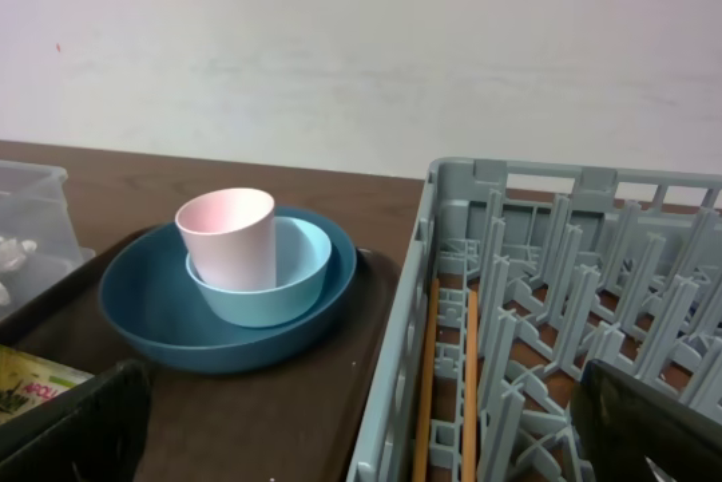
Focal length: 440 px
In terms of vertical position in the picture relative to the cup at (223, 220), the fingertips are further down.
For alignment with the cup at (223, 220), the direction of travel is left.
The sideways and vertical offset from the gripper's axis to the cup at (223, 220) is 0.110 m left and 0.063 m down.
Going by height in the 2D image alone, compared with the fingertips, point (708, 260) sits higher.
